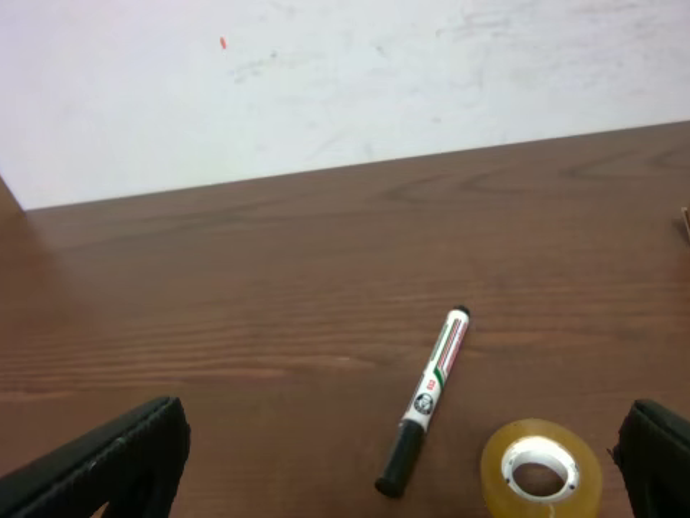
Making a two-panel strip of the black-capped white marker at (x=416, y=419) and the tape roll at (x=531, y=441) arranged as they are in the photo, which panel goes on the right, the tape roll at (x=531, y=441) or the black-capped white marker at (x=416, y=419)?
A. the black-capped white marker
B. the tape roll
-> B.
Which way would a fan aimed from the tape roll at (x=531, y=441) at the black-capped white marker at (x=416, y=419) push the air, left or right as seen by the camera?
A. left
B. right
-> A.
